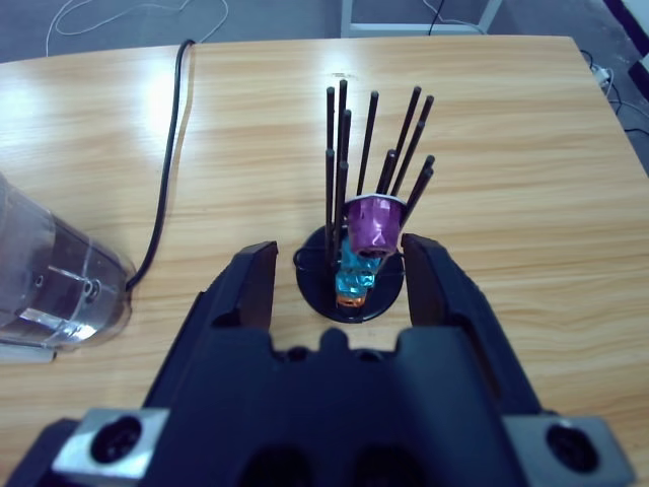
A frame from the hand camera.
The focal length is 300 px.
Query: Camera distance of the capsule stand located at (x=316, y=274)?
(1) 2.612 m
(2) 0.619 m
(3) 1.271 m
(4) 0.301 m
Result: 4
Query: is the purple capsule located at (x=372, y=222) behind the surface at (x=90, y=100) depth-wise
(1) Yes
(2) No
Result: 2
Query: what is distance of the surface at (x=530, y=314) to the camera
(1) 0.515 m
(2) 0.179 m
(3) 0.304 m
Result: 3
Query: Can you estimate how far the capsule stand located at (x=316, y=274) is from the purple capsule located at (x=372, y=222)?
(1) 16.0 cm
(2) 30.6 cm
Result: 1
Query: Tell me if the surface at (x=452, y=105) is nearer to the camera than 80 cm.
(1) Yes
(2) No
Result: 1
